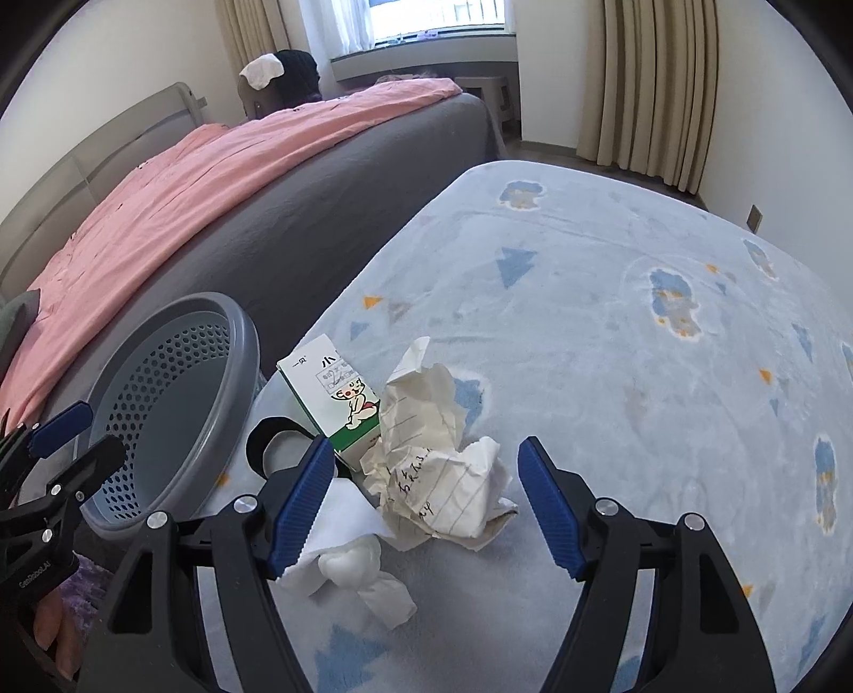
[request] Measure how far the patterned blue rug at (613, 320) and the white tissue wad at (352, 555) are from each other. Measure in meters. No need to be exact. Leave out the unit.
[reply] 0.22
[request] Estimate, in the real 3D scene, the distance from the grey perforated bin at (235, 341) to the green-and-white carton at (336, 395). Measure in meters. No need to be exact. Leave out the unit.
[reply] 0.12
[request] Does the green-and-white carton at (336, 395) measure less than 0.016 metres from side to side? Answer yes or no.
[reply] no
